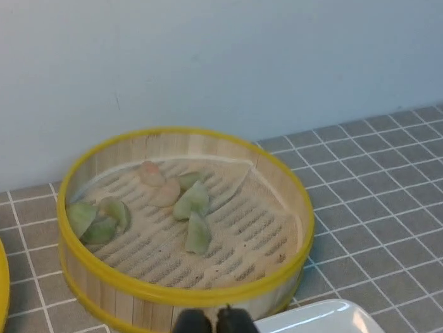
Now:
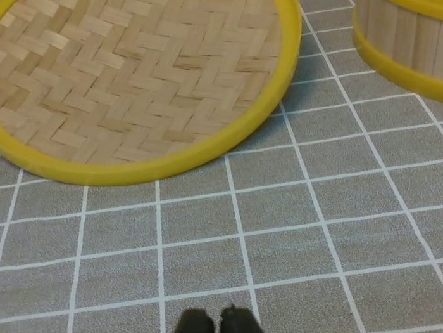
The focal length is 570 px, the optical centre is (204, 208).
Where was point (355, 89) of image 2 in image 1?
[60, 321]
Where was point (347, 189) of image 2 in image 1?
out of view
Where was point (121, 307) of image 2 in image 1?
out of view
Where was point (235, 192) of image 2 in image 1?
out of view
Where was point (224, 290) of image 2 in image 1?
out of view
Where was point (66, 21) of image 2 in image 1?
out of view
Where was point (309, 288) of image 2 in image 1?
out of view
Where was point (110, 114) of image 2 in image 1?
out of view
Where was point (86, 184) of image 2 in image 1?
out of view
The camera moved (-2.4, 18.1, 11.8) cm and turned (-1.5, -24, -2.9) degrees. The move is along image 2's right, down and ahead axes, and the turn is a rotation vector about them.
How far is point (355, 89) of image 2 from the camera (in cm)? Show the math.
Match in image 1: (60, 321)
Lens distortion: small
With the camera's turn undone = (60, 321) rotated by (1.5, 24, 2.9) degrees = (298, 302)
Parallax in y = 302 - 89 = 213 px
Pixels from centre = 302 - 208 = 94 px
Depth = (focal length · move down - pixels from centre · move ahead) / parallax = (570 · 18.1 - 94 · 11.8) / 213 = (10317 - 1109.2) / 213 = 9207.8 / 213 = 43.2 cm
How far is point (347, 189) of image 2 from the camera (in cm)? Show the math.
Match in image 1: out of view, so can't triangulate
Depth by eye ≈ 35.1 cm
